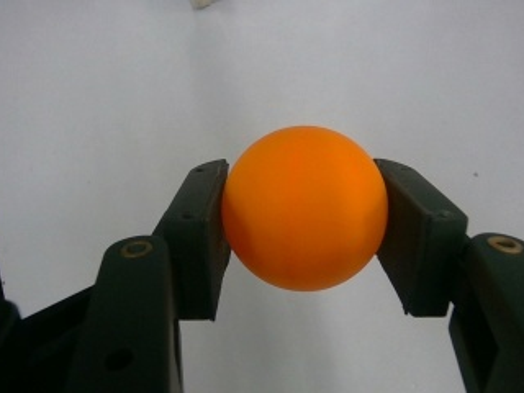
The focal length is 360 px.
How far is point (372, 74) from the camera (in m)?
0.210
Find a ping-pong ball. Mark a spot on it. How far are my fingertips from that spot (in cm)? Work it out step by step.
Where the fingertips would meet: pixel (302, 223), depth ~ 11.2 cm
Ping-pong ball: pixel (305, 200), depth ~ 8.4 cm
Ahead = object depth - fingertip depth = 8.4 - 11.2 = -2.8 cm
Right of the fingertips ~ -0.2 cm
Down from the fingertips ~ -0.8 cm
Distance = sqrt(ahead**2 + right**2 + down**2) = sqrt((-2.8)**2 + (-0.2)**2 + (-0.8)**2) = 2.9 cm
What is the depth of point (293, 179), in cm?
8.6
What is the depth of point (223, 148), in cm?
21.3
